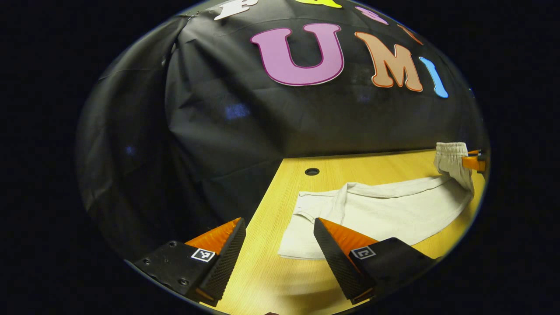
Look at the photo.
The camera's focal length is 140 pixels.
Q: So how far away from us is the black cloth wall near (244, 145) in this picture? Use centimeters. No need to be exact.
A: 55 cm
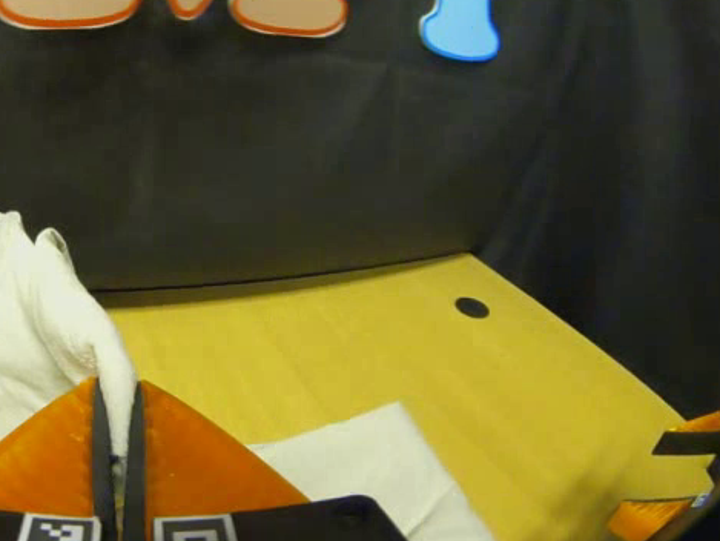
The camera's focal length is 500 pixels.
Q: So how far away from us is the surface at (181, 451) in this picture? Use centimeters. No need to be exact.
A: 11 cm
